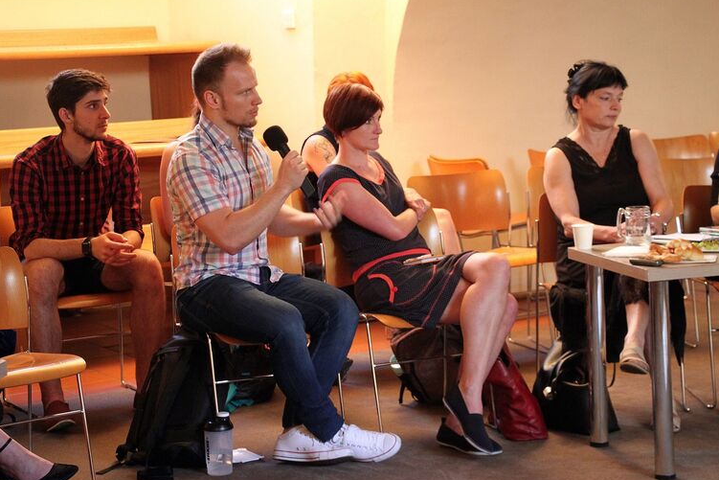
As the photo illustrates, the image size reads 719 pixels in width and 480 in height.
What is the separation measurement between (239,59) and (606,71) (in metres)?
1.51

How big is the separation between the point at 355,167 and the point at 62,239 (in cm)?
132

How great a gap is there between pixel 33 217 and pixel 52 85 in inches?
22.8

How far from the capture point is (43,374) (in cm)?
348

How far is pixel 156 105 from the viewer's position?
23.9ft

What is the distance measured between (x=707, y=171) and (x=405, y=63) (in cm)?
175

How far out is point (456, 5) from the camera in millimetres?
6392

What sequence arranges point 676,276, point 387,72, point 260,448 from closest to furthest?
point 676,276 < point 260,448 < point 387,72

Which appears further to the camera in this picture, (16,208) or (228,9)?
(228,9)

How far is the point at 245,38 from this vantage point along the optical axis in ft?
22.1

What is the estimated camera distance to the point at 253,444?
13.3 ft

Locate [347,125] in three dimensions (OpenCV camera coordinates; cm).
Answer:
(-5, -42, 416)

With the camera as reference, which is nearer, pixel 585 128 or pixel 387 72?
pixel 585 128

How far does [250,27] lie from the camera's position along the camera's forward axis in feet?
21.8

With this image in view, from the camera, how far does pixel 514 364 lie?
4.03 meters

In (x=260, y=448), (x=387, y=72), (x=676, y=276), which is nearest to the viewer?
(x=676, y=276)

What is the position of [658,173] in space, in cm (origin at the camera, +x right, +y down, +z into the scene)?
(120, -26, 450)

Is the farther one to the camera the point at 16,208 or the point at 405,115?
the point at 405,115

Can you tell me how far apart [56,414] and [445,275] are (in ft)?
4.86

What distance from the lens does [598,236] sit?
4.25m

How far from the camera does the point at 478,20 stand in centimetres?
652

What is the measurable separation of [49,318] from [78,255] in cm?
28

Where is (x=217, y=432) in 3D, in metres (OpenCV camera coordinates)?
(-0.46, 0.63, 3.68)
